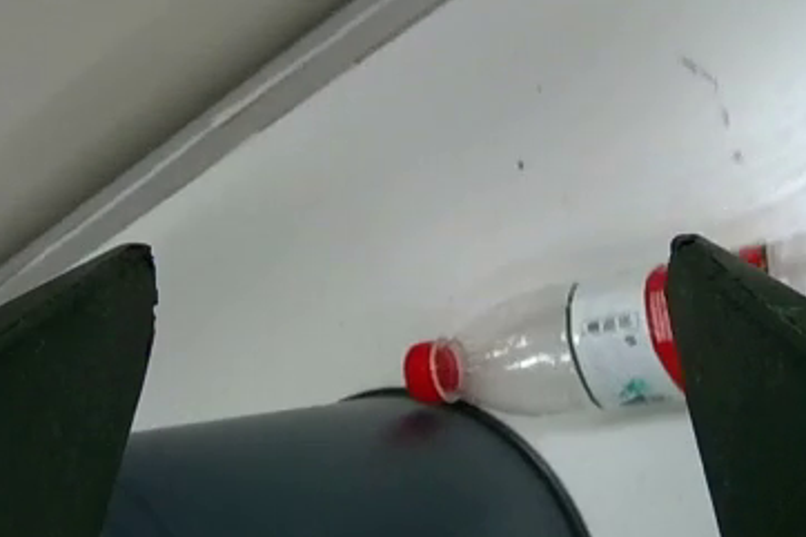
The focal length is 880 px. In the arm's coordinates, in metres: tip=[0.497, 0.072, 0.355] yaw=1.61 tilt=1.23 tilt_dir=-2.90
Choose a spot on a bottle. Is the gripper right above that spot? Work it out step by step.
Bottle: at (562, 348)
Where the gripper would land: (759, 358)
Offset right in the image ≈ -0.075 m
Offset up in the image ≈ 0.005 m
Image right, in the arm's axes = (cos(yaw), sin(yaw)) = (cos(1.61), sin(1.61)) = (-0.039, 0.999)
Image up, in the arm's axes = (-sin(yaw), cos(yaw)) = (-0.999, -0.039)
Move = offset right · image right + offset up · image up = -0.075 · (-0.039, 0.999) + 0.005 · (-0.999, -0.039) = (-0.002, -0.075) m
New position = tip + move = (0.497, 0.072) + (-0.002, -0.075) = (0.495, -0.003) m
Distance to move = √((-0.002)² + (-0.075)²) = 0.075 m
Lined up (within 0.02 m)? 0.075 ≥ 0.02, so no
